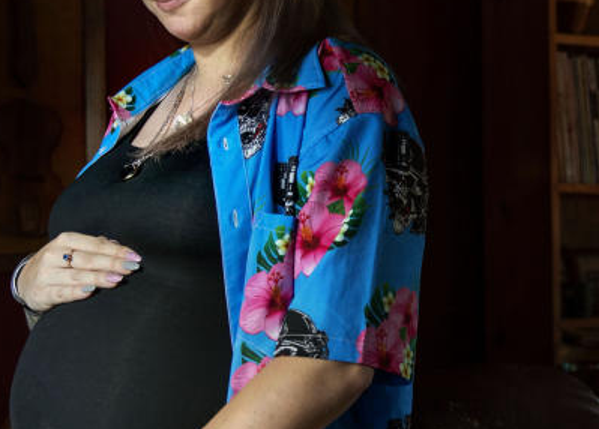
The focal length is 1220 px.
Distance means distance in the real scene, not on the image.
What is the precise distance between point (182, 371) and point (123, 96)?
1.42 feet

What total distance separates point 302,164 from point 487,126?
74.6 inches

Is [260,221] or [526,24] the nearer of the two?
[260,221]

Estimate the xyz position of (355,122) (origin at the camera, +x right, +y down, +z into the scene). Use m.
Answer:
(0.05, -0.09, 1.13)

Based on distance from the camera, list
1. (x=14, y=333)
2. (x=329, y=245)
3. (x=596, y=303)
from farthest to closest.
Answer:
(x=596, y=303) > (x=14, y=333) > (x=329, y=245)

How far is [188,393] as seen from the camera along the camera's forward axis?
3.88ft

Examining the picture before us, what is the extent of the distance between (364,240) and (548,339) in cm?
175

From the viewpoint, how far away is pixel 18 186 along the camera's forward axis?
254cm

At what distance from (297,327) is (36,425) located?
0.37m

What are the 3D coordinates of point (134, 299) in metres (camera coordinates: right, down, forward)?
(-0.16, 0.09, 1.23)

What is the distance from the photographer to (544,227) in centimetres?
276

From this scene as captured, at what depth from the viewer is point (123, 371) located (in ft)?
3.98

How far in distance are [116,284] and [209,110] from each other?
0.20 meters

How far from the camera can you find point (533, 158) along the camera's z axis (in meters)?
2.80

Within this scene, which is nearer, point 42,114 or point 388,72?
point 388,72

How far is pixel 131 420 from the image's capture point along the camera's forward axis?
1.20 metres

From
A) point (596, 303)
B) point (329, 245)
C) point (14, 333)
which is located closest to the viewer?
point (329, 245)

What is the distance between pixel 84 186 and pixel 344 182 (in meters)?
0.35

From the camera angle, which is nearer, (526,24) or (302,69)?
(302,69)

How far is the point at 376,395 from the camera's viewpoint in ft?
3.94

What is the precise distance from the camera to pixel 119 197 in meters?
1.27

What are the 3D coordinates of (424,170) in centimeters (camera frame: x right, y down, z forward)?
(12, -4, 120)

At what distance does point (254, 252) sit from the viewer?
3.71 feet
